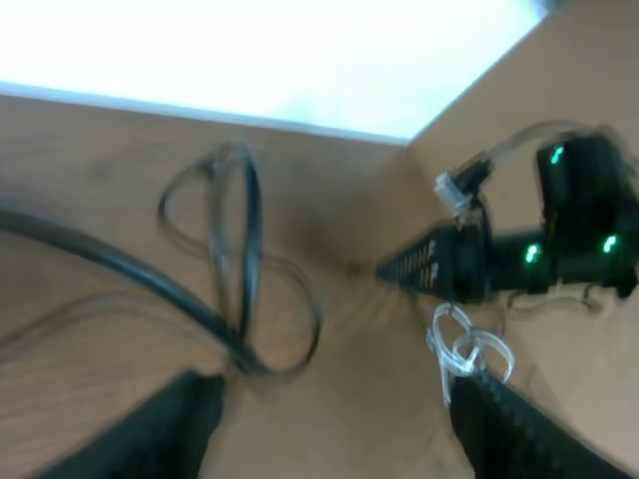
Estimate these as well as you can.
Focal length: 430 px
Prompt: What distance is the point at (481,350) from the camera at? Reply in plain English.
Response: Measured from the camera, the point at (481,350) is 28.7 inches away.

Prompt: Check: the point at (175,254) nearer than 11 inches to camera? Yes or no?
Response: no

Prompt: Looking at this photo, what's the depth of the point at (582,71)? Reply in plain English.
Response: From the lens, the point at (582,71) is about 28.6 inches away.

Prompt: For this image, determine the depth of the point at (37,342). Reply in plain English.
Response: The depth of the point at (37,342) is 13.6 inches.

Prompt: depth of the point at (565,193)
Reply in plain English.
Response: The distance from the camera to the point at (565,193) comes out to 13.6 inches.

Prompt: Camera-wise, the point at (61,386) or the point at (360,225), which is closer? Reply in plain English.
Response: Of the point at (61,386) and the point at (360,225), nearest the camera position is the point at (61,386).

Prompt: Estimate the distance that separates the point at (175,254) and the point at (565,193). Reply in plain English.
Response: In the real scene, the point at (175,254) and the point at (565,193) are separated by 14.9 inches, point to point.

